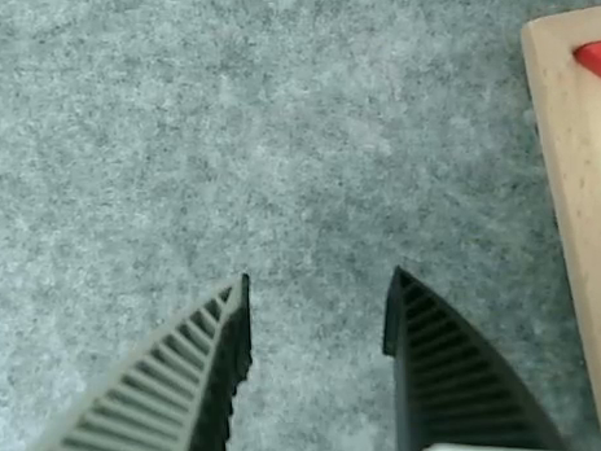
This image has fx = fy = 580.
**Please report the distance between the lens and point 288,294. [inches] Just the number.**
6.5

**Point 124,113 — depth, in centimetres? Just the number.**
17.3

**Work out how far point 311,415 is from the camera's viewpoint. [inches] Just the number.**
6.4

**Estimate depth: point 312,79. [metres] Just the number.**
0.169

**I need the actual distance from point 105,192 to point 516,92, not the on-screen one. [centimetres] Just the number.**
12.2

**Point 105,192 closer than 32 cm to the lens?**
Yes

